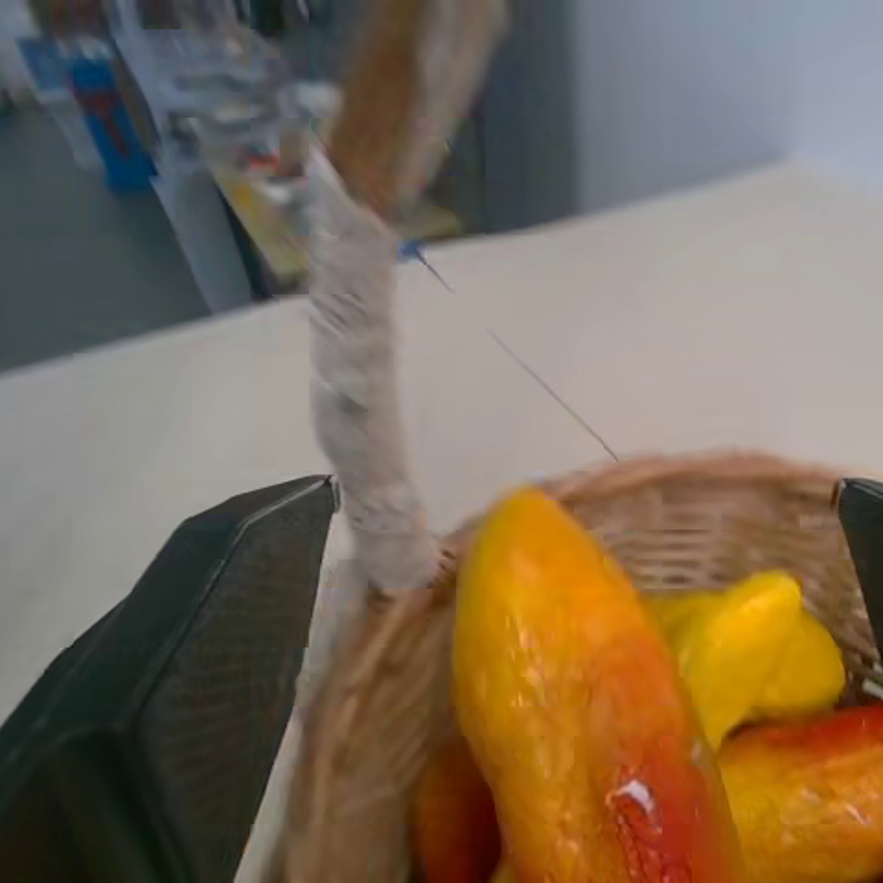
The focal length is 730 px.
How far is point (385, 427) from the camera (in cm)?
13.9
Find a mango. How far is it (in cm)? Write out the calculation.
Location: (573, 709)
Edge pixels: (465, 738), (675, 669)
Size in pixels = √((675 − 465)² + (738 − 669)²) = 221 px
Real size ≈ 4.5 cm
Depth = focal length × real size / size in pixels = 730 × 4.5 / 221 = 14.9 cm
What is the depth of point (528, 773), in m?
0.137
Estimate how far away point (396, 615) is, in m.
0.173
